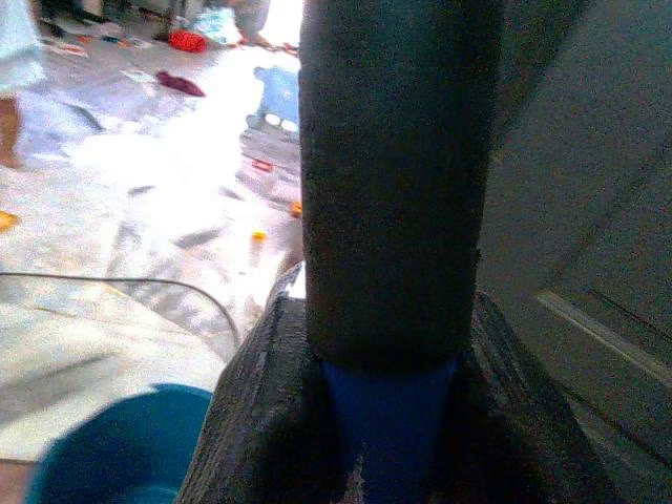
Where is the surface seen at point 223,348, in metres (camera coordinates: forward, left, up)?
(0.901, 0.245, -0.217)

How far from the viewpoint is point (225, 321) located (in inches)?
37.64

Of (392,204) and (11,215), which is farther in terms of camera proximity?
(11,215)

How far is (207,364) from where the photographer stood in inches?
33.94

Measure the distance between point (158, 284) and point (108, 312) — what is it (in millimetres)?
126

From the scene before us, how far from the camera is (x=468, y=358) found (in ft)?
0.199

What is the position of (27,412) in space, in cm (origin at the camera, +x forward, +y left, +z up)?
(70.1, 52.2, -27.8)

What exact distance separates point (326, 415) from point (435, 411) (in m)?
0.016

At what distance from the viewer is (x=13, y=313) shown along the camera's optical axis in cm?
82.0

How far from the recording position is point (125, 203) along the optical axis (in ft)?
3.813

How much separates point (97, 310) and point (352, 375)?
972mm

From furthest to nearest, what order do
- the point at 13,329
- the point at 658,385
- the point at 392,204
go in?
the point at 13,329 → the point at 658,385 → the point at 392,204

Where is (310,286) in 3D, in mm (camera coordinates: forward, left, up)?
(60, 4, -6)

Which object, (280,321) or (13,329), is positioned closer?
(280,321)

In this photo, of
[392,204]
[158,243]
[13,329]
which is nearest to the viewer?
[392,204]

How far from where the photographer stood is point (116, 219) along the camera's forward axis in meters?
1.096

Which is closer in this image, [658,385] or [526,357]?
[526,357]

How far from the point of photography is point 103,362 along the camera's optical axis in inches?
31.60

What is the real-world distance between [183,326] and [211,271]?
0.610ft

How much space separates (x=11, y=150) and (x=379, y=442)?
1409mm

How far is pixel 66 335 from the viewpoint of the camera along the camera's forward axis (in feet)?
2.690

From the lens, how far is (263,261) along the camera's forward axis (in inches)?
45.24
